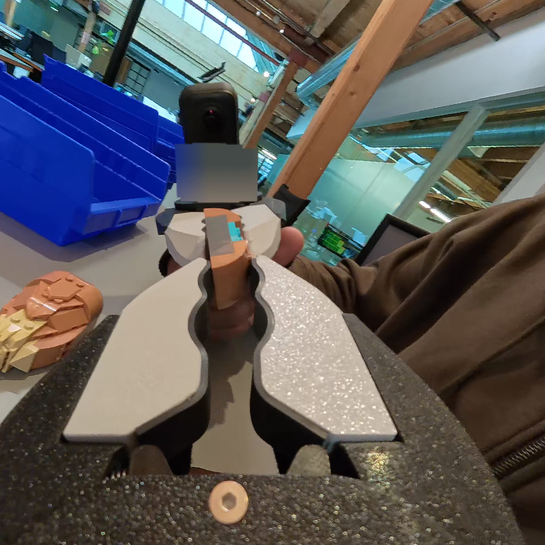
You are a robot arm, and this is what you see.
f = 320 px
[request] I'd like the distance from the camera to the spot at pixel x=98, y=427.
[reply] The depth is 6 centimetres.
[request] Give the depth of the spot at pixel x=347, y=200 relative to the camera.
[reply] Estimated at 458 centimetres.
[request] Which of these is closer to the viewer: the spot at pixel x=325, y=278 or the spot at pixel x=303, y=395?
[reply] Pretty sure it's the spot at pixel x=303, y=395.
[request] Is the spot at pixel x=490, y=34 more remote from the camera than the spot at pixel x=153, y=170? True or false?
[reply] True
